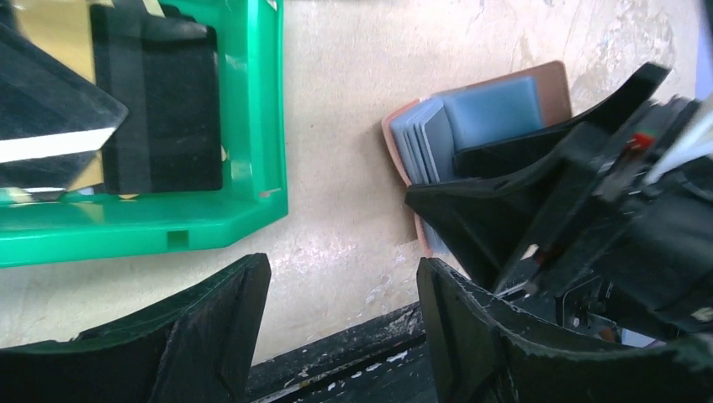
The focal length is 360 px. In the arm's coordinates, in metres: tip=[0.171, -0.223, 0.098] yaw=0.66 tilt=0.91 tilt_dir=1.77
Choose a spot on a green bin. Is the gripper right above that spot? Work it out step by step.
Green bin: at (85, 227)
Spot straight below the gripper: (276, 236)
Error right in the picture ≈ -0.086 m
Error up in the picture ≈ 0.019 m
Picture right, in the arm's axes = (cos(yaw), sin(yaw)) = (cos(0.66), sin(0.66)) = (0.790, 0.613)
Picture up, in the arm's axes = (-sin(yaw), cos(yaw)) = (-0.613, 0.790)
Move = error right × picture right + error up × picture up = -0.086 × (0.790, 0.613) + 0.019 × (-0.613, 0.790) = (-0.080, -0.038) m
Goal = tip + move = (0.171, -0.223) + (-0.080, -0.038) = (0.091, -0.261) m
Length of the move = √((-0.080)² + (-0.038)²) = 0.089 m
Lined up (within 0.02 m)? 0.089 ≥ 0.02, so no
